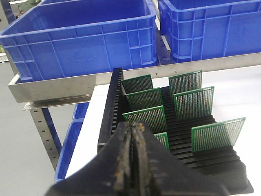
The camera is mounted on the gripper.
What's the camera depth reading for the spot at pixel (172, 144)?
A. 31.1 centimetres B. 57.2 centimetres
A
Distance from the black slotted rack at (204, 157) to the spot at pixel (130, 12)?
A. 289.4 centimetres B. 65.4 centimetres C. 137.6 centimetres
B
Distance of the spot at pixel (155, 33) from the lens?
A. 96.9 centimetres B. 55.5 centimetres C. 31.8 centimetres D. 169.2 centimetres
B
Checking: how far is the spot at pixel (172, 144) from the spot at pixel (163, 167)?
A. 40.1 centimetres B. 63.3 centimetres C. 25.4 centimetres D. 16.1 centimetres
C
What is the true 3D distance from the spot at pixel (176, 95) to the spot at pixel (35, 100)?
A. 74.8 centimetres B. 48.9 centimetres
B
At what distance from the camera does the black slotted rack at (204, 157) appear?
A. 18.3 centimetres B. 11.9 centimetres C. 28.1 centimetres
C
how far the spot at pixel (155, 33) from the spot at pixel (29, 13)
A. 45.6 centimetres B. 9.7 centimetres C. 21.0 centimetres D. 99.1 centimetres
A
